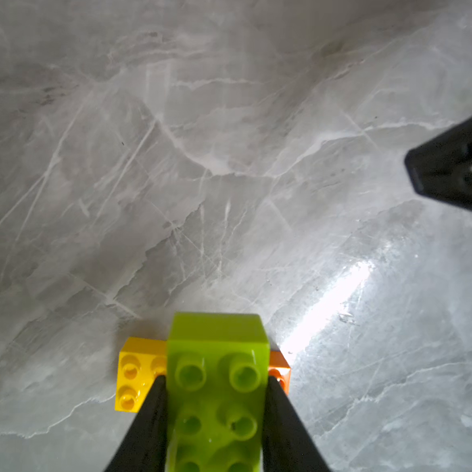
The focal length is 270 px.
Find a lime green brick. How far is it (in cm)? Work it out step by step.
Position in the image: (217, 345)
Edge pixels: (168, 398), (264, 399)
Apparent span = √((264 − 168)² + (399 − 398)²) = 96 px
True span ≈ 2.9 cm
Depth = focal length × true span / apparent span = 270 × 2.9 / 96 = 8.2 cm
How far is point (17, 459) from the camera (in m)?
0.170
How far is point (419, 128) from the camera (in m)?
0.165
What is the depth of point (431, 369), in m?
0.176
